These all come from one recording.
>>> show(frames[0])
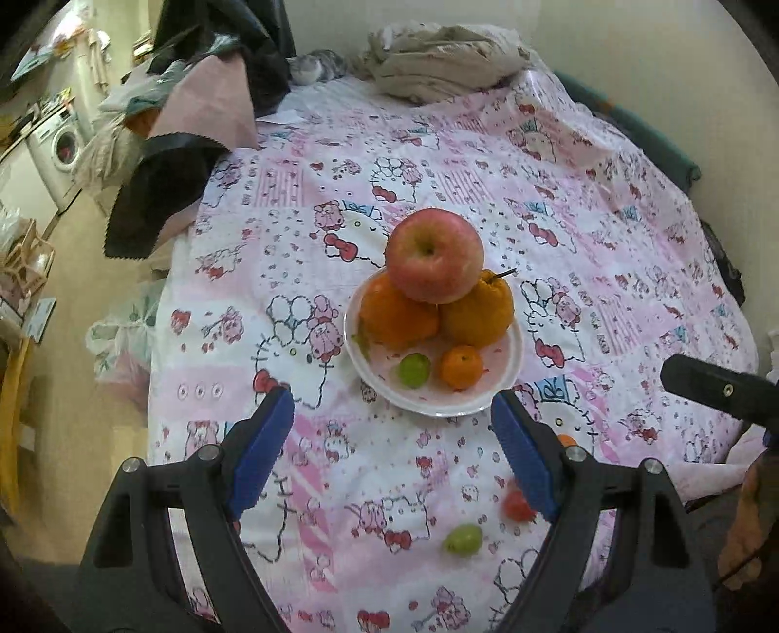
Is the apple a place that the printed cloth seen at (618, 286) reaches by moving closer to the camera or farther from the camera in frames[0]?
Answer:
closer
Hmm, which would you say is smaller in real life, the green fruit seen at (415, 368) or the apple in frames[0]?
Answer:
the green fruit
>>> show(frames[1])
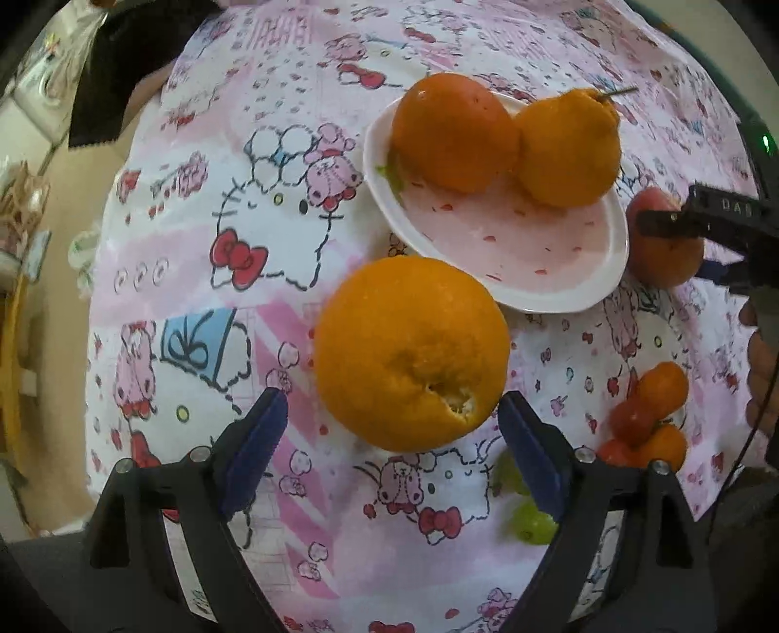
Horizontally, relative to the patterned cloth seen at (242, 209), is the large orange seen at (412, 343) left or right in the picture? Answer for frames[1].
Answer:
right
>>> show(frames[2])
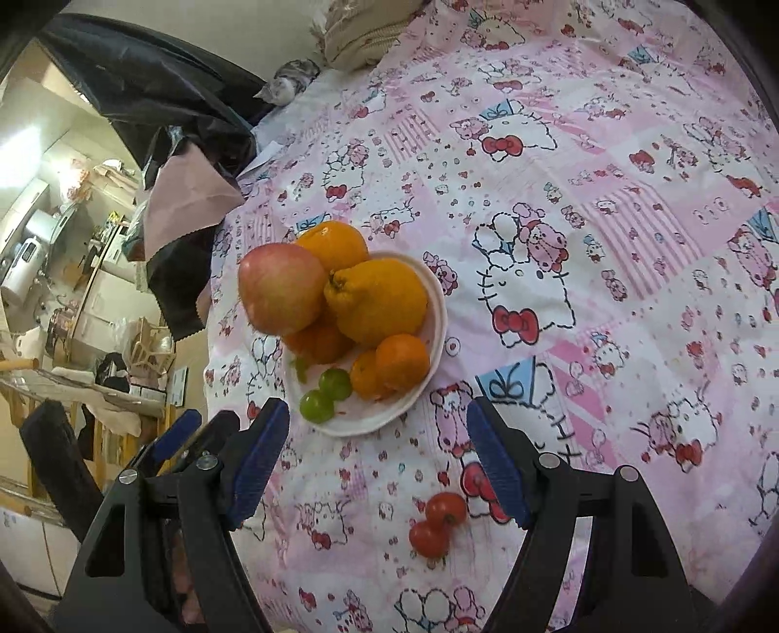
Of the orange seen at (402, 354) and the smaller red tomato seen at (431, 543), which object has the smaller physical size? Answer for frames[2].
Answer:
the smaller red tomato
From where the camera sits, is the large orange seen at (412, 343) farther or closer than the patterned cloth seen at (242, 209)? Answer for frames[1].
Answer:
closer
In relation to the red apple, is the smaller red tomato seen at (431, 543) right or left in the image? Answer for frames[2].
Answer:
right
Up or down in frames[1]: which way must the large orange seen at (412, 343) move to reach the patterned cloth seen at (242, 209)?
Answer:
up
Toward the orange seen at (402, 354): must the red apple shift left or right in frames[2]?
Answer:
right
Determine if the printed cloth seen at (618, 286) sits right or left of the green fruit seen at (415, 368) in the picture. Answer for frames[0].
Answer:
right
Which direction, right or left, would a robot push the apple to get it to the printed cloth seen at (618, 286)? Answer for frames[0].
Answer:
right
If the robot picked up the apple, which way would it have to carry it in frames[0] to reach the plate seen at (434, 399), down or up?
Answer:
down
